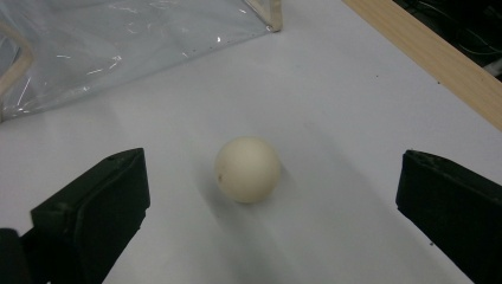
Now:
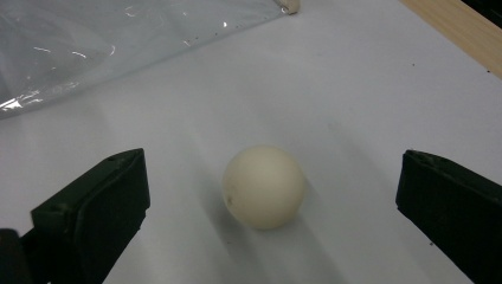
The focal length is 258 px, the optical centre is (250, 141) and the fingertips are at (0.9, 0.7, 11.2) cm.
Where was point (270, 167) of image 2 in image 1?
[252, 152]
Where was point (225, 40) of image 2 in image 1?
[219, 53]
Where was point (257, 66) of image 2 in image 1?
[245, 75]
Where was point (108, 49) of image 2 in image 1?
[116, 59]
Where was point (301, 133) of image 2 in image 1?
[281, 130]
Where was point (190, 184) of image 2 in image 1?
[186, 170]
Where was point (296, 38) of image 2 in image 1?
[279, 52]
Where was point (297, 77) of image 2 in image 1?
[279, 85]
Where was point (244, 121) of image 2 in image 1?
[233, 120]
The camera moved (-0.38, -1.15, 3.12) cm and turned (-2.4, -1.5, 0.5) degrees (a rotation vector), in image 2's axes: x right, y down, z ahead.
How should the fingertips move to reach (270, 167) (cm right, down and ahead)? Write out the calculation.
In image 1: (252, 152)
Lens distortion: small
Without the rotation = (252, 152) rotated by (2.4, 1.5, -0.5) degrees = (259, 141)
Shift in y = 141 − 167 = -26 px
Pixels from centre = 141 − 141 = 0 px
Depth = (focal length × move down − pixels from centre × move ahead) / shift = (258 × (-1.15) − 0 × 3.12) / (-26) = (-296.7 − 0) / (-26) = -296.7 / (-26) = 11.4 cm
Right of the camera = (x − centre x) × depth / focal length = (270 − 250) × 11.4 / 258 = 0.9 cm
Down from the camera = (y − centre y) × depth / focal length = (167 − 141) × 11.4 / 258 = 1.1 cm
Offset = (right, down, depth) − fingertips = (0.9, 1.1, 11.4) − (0.9, 0.7, 11.2) = (0.0, 0.4, 0.2) cm
Between the fingers? yes
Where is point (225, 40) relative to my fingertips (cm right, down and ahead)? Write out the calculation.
In image 1: (219, 53)
Lens distortion: small
Without the rotation = (219, 53) rotated by (2.4, 1.5, -0.5) degrees = (225, 41)
Shift in y = 41 − 40 = 1 px, too small to triangulate
Depth by eye ≈ 19.6 cm
Right of the camera = (x − centre x) × depth / focal length = (225 − 250) × 19.6 / 258 = -1.9 cm
Down from the camera = (y − centre y) × depth / focal length = (40 − 141) × 19.6 / 258 = -7.7 cm
Offset = (right, down, depth) − fingertips = (-1.9, -7.7, 19.6) − (0.9, 0.7, 11.2) = (-2.8, -8.4, 8.4) cm
Between the fingers? no
